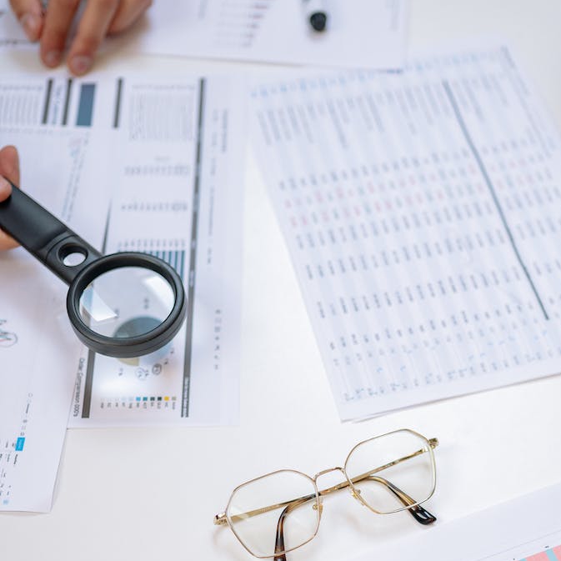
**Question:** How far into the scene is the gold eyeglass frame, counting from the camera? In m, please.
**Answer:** roughly 0.742 metres

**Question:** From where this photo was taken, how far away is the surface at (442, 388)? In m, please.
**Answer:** roughly 0.774 metres

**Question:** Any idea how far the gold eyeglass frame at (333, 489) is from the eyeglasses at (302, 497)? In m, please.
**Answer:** roughly 0.021 metres

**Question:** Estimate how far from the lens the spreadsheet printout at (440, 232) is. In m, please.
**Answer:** roughly 0.834 metres

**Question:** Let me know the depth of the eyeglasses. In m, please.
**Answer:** roughly 0.740 metres

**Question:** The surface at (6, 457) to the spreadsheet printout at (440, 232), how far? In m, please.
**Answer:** roughly 0.336 metres

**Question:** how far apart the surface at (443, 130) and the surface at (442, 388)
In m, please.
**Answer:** roughly 0.225 metres

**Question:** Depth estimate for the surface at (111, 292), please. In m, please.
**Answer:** roughly 0.770 metres

